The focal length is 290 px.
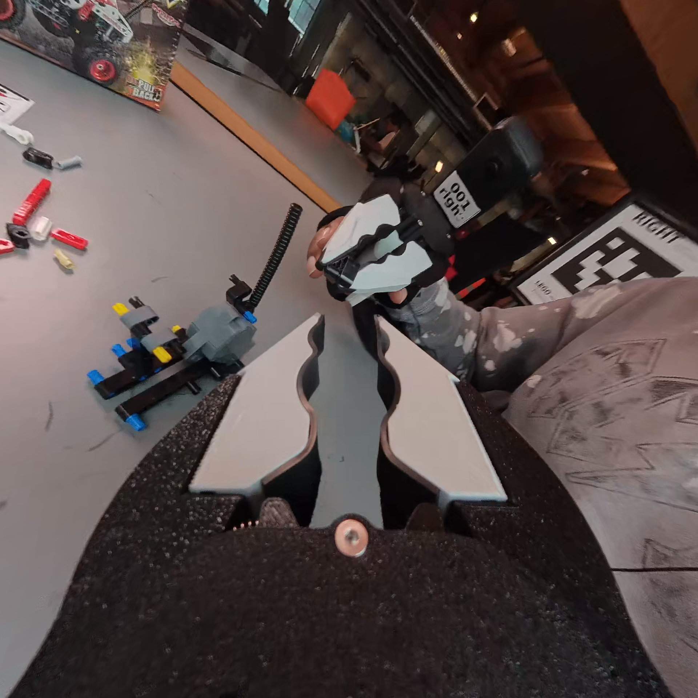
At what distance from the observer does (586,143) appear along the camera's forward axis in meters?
4.389

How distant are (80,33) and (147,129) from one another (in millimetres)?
87

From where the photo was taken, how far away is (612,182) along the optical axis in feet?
14.900

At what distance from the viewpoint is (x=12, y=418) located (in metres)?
0.126

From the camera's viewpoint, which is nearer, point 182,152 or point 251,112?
point 182,152

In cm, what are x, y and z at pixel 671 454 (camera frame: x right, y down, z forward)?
(21.6, 7.1, 19.6)

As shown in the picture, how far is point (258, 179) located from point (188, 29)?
0.655 metres

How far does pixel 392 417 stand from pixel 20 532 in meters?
0.144

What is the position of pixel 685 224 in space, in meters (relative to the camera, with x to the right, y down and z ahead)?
(0.640, -0.237, 0.557)

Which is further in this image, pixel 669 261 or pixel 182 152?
pixel 669 261

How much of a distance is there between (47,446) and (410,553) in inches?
6.35

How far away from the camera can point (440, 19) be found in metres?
4.439

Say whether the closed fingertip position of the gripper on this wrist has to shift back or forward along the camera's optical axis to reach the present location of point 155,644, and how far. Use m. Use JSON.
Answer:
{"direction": "back", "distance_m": 0.112}

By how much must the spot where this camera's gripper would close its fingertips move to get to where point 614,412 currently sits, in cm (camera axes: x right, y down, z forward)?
(21.4, 6.5, 8.3)

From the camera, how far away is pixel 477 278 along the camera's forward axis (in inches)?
41.67

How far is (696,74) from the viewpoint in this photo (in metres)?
2.785

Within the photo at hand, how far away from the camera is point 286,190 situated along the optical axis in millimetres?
562

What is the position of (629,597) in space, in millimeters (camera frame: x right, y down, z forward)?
(164, 145, 171)

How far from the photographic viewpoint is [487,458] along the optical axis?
0.229ft

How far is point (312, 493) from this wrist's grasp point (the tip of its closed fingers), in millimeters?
116

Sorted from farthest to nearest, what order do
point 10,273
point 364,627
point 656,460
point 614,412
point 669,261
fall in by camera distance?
point 669,261
point 614,412
point 656,460
point 10,273
point 364,627

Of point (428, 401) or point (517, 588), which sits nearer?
point (517, 588)

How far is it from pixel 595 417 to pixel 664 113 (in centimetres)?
475.3

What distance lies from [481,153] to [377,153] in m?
3.846

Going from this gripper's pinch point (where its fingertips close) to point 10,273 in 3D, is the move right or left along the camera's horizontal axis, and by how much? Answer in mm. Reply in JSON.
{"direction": "left", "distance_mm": 185}

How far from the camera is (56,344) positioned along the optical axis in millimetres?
153

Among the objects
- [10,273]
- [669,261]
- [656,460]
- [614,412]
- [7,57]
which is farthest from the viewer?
[669,261]
